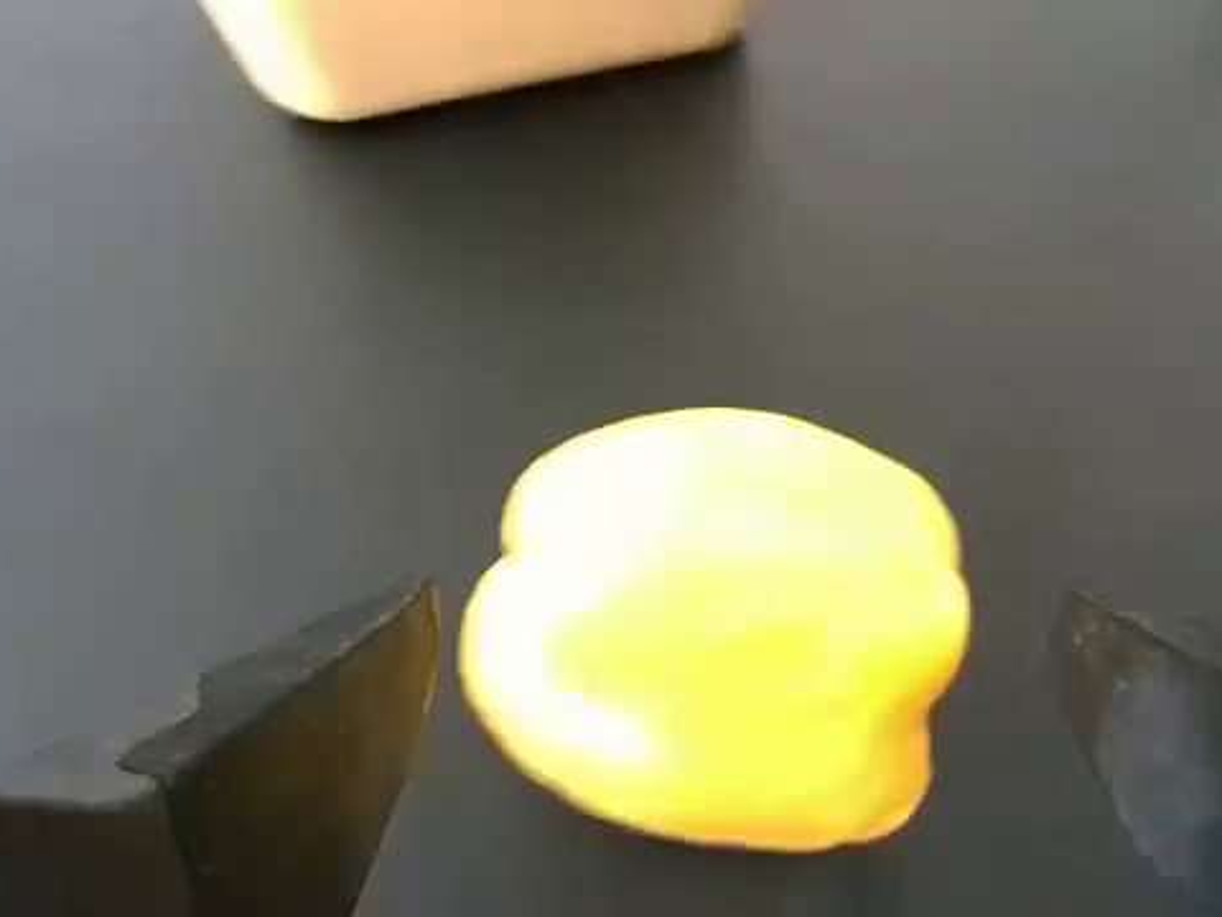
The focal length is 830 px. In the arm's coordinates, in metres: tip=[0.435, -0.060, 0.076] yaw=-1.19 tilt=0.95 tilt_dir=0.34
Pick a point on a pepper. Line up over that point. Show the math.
Pepper: pixel (716, 625)
Where the gripper would land: (746, 615)
Error right in the picture: about -0.004 m
Error up in the picture: about -0.001 m
Picture right, in the arm's axes = (cos(yaw), sin(yaw)) = (cos(-1.19), sin(-1.19)) = (0.372, -0.928)
Picture up, in the arm's axes = (-sin(yaw), cos(yaw)) = (0.928, 0.372)
Move = error right * picture right + error up * picture up = -0.004 * (0.372, -0.928) + (-0.001) * (0.928, 0.372) = (-0.002, 0.003) m
Target = tip + move = (0.435, -0.060) + (-0.002, 0.003) = (0.433, -0.057) m
Length of the move = sqrt((-0.002)^2 + 0.003^2) = 0.004 m
Lined up before the move (within 0.02 m)? 0.004 < 0.02, so yes
